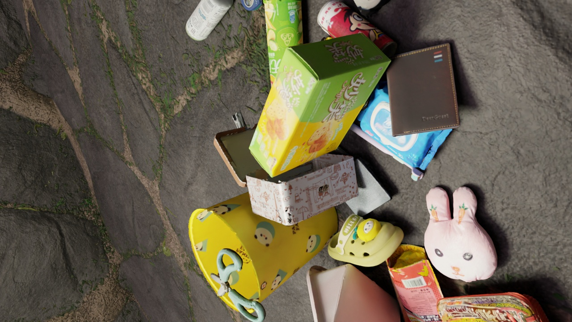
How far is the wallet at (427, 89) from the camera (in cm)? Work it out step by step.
Edges: (416, 50), (426, 132)
True span ≈ 12.2 cm
Span in pixels = √((426 − 416)² + (132 − 50)²) = 83 px
Focal length ≈ 410 px
Depth = focal length × true span / span in pixels = 410 × 12.2 / 83 = 60.3 cm
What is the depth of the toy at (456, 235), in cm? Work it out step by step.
Edges: (436, 186), (472, 281)
True span ≈ 16.4 cm
Span in pixels = √((472 − 436)² + (281 − 186)²) = 102 px
Depth = focal length × true span / span in pixels = 410 × 16.4 / 102 = 65.9 cm
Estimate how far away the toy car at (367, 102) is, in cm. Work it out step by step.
Edges: (325, 36), (367, 105)
True span ≈ 13.9 cm
Span in pixels = √((367 − 325)² + (105 − 36)²) = 81 px
Depth = focal length × true span / span in pixels = 410 × 13.9 / 81 = 70.4 cm
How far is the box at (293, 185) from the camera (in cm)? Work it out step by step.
Edges: (214, 144), (357, 187)
True span ≈ 29.2 cm
Span in pixels = √((357 − 214)² + (187 − 144)²) = 149 px
Depth = focal length × true span / span in pixels = 410 × 29.2 / 149 = 80.3 cm
